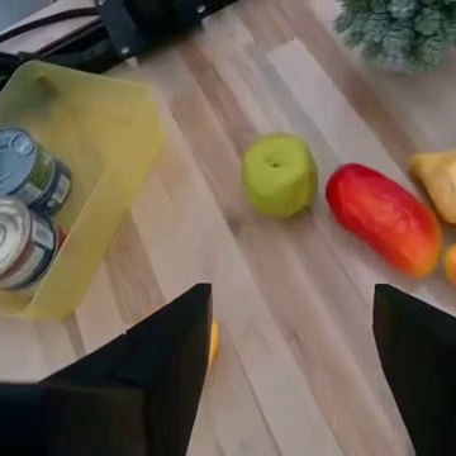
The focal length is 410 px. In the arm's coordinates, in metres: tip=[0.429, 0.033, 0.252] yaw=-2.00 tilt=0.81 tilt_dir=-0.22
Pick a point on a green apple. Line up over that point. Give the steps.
Green apple: at (280, 171)
Going straight down, the gripper lands at: (331, 379)
Error right in the image ≈ -0.028 m
Error up in the image ≈ 0.163 m
Image right, in the arm's axes = (cos(yaw), sin(yaw)) = (cos(-2.00), sin(-2.00)) = (-0.416, -0.909)
Image up, in the arm's axes = (-sin(yaw), cos(yaw)) = (0.909, -0.416)
Move = error right × image right + error up × image up = -0.028 × (-0.416, -0.909) + 0.163 × (0.909, -0.416) = (0.160, -0.042) m
Target = tip + move = (0.429, 0.033) + (0.160, -0.042) = (0.589, -0.009) m
Length of the move = √(0.160² + (-0.042)²) = 0.165 m
Lined up before moving (within 0.02 m)? 0.165 ≥ 0.02, so no
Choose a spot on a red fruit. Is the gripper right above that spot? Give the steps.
Red fruit: at (378, 210)
Going straight down, the gripper lands at: (331, 379)
Error right in the image ≈ 0.048 m
Error up in the image ≈ 0.125 m
Image right, in the arm's axes = (cos(yaw), sin(yaw)) = (cos(-2.00), sin(-2.00)) = (-0.416, -0.909)
Image up, in the arm's axes = (-sin(yaw), cos(yaw)) = (0.909, -0.416)
Move = error right × image right + error up × image up = 0.048 × (-0.416, -0.909) + 0.125 × (0.909, -0.416) = (0.094, -0.096) m
Target = tip + move = (0.429, 0.033) + (0.094, -0.096) = (0.523, -0.063) m
Length of the move = √(0.094² + (-0.096)²) = 0.134 m
Lined up (within 0.02 m)? 0.134 ≥ 0.02, so no
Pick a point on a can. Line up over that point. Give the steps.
Can: at (9, 166)
Going straight down, the gripper lands at: (331, 379)
Error right in the image ≈ -0.301 m
Error up in the image ≈ 0.198 m
Image right, in the arm's axes = (cos(yaw), sin(yaw)) = (cos(-2.00), sin(-2.00)) = (-0.416, -0.909)
Image up, in the arm's axes = (-sin(yaw), cos(yaw)) = (0.909, -0.416)
Move = error right × image right + error up × image up = -0.301 × (-0.416, -0.909) + 0.198 × (0.909, -0.416) = (0.305, 0.191) m
Target = tip + move = (0.429, 0.033) + (0.305, 0.191) = (0.734, 0.224) m
Length of the move = √(0.305² + 0.191²) = 0.360 m
Lined up before moving (within 0.02 m)? 0.360 ≥ 0.02, so no
